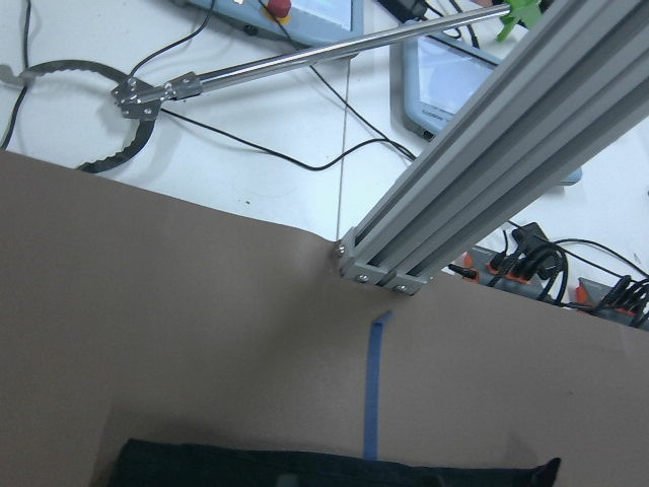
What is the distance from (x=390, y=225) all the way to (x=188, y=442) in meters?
0.173

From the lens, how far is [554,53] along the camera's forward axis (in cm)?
19.4

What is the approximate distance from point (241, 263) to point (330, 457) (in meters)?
0.137

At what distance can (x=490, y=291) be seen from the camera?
1.336ft

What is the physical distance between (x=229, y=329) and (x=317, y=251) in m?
0.091

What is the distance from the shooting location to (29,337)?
0.841 ft

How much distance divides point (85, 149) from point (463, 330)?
374mm

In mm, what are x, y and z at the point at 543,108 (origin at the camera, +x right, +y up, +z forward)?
(99, 63, 214)

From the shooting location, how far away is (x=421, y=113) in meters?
0.620

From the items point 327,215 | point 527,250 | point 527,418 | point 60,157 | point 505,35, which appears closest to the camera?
point 527,418

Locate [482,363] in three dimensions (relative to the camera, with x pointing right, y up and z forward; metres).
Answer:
(0.123, -0.092, 0.369)

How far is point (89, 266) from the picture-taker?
0.939 ft

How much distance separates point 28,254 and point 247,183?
24.8 cm

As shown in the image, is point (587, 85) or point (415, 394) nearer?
point (587, 85)

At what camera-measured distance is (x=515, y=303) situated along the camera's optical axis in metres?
0.413

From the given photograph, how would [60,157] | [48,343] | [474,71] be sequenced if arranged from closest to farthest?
1. [48,343]
2. [60,157]
3. [474,71]

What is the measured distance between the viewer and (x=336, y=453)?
29.2 centimetres

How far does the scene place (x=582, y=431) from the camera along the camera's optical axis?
1.233 ft

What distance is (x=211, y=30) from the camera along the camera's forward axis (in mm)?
581

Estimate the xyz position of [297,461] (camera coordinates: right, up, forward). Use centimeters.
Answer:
(-1.6, -12.6, 27.7)

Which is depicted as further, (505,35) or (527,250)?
(505,35)

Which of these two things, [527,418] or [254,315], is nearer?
[254,315]

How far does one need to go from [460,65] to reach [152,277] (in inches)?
23.69
